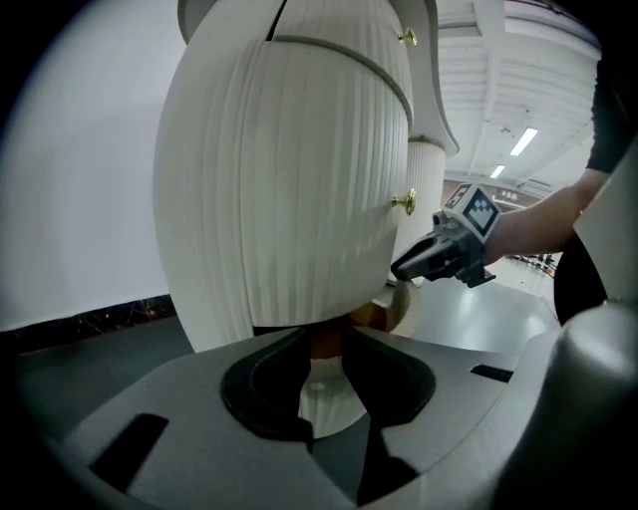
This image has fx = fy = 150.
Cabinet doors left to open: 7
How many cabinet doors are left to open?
7 cabinet doors
Guess how far the drawer located at (290, 198) is from the lens. Report lengths in centimetres.
9.2
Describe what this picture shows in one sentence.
A wide-angle gripper camera view shows a curved, fluted white piece of furniture with brass-coloured knobs, while a person's arm reaches in from the right with a hand-held device bearing a square black-and-white marker.
Where along the depth axis is the spot at (219, 269), counting from the camera? Report lengths in centimetres.
9.8
I'd like the distance from the camera to the brass knob located at (405, 202). Report lengths in centimetres.
13.3
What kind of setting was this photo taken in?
It is an indoor space with a grey floor, white walls and a white ceiling with strip lights.
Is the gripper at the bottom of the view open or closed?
Open
what depth is the spot at (208, 223) at
Report lengths in centimetres.
8.7
